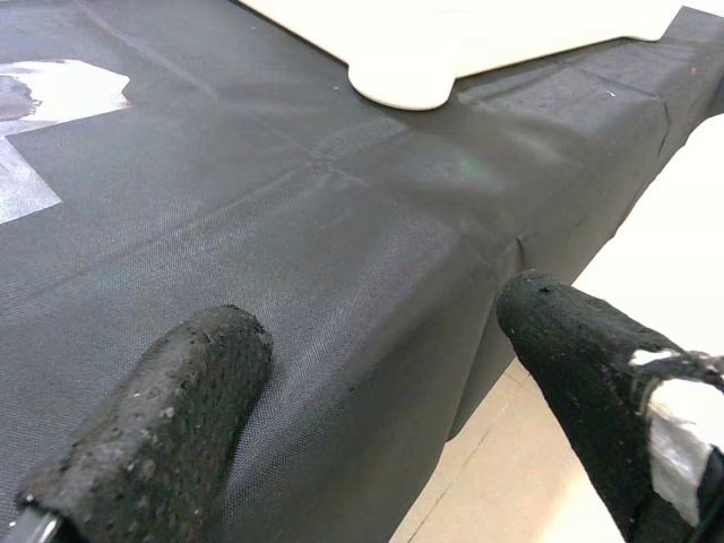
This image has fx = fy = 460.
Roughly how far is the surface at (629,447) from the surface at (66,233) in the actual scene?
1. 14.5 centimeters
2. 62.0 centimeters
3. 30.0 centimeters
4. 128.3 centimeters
1. 14.5 centimeters
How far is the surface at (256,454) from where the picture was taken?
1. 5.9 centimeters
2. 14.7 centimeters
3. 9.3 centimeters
3. 9.3 centimeters
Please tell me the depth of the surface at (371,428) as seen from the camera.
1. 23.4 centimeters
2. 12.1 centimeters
2. 12.1 centimeters
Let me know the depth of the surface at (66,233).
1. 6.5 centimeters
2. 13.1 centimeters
2. 13.1 centimeters
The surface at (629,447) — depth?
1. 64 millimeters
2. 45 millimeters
1. 64 millimeters
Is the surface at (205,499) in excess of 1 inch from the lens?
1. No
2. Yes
2. Yes
